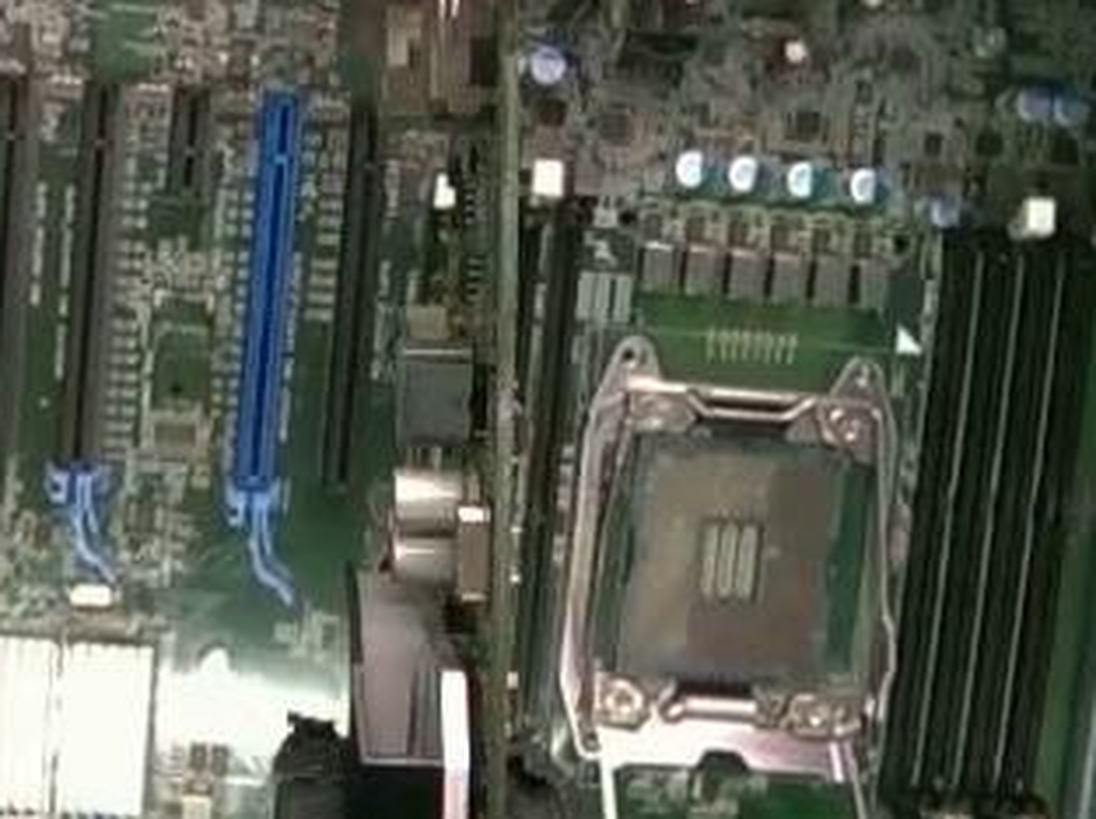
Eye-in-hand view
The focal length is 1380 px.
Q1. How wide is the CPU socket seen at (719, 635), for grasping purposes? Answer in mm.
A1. 73 millimetres

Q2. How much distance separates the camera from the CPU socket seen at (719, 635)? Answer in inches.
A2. 13 inches

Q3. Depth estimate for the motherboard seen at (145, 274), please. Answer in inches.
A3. 13 inches

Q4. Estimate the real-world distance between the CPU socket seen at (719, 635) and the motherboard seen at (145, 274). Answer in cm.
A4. 16 centimetres

